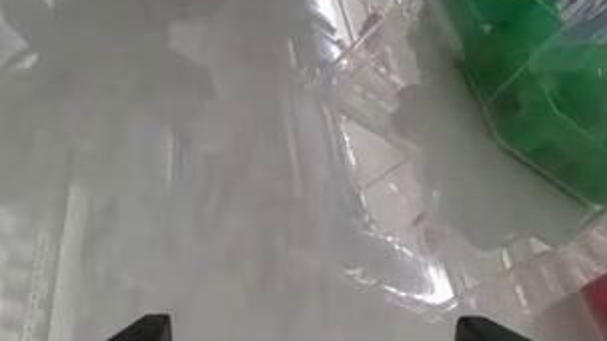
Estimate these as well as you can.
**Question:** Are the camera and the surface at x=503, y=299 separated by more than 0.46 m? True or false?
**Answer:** False

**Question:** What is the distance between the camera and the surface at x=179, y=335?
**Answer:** About 16.0 cm

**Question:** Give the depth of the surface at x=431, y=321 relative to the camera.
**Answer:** About 24.7 cm

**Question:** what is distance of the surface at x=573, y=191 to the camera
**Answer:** About 46.5 cm

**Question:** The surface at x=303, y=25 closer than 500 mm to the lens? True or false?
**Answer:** True

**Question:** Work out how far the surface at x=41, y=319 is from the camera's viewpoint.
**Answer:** About 13.6 cm

